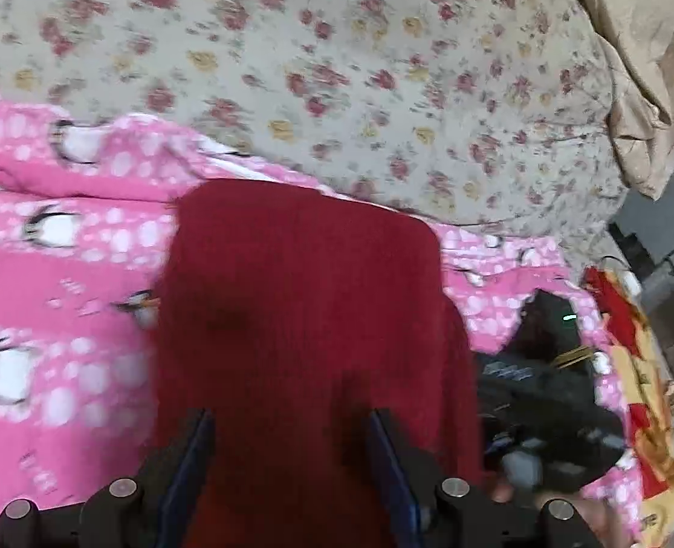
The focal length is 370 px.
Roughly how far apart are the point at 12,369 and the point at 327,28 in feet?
1.354

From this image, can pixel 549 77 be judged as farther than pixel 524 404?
Yes

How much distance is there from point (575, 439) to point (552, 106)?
0.526m

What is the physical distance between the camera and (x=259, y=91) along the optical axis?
0.317m

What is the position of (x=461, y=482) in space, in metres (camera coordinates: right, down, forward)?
(0.030, 0.047, 0.073)

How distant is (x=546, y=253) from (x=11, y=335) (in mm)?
645

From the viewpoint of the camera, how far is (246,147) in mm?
317

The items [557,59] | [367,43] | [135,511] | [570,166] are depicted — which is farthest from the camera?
[570,166]

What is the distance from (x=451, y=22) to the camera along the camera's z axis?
0.362 m

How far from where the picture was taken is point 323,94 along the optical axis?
1.149ft

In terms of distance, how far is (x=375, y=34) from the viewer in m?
0.356

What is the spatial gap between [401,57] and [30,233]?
421 millimetres

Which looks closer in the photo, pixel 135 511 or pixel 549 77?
pixel 135 511

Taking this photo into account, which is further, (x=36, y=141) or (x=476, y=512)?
(x=36, y=141)

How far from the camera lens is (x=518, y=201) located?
497 millimetres

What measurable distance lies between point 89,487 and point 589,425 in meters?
0.264

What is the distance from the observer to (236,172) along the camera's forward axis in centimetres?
30.5

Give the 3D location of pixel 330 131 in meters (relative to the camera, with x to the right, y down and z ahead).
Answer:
(-0.004, -0.144, 0.357)

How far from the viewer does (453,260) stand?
44.7 cm

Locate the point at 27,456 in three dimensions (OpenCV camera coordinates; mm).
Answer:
(-159, 91, 125)

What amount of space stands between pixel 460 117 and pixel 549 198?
0.693 feet

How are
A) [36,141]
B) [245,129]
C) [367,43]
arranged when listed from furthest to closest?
[367,43] → [245,129] → [36,141]

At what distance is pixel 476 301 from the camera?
438 mm
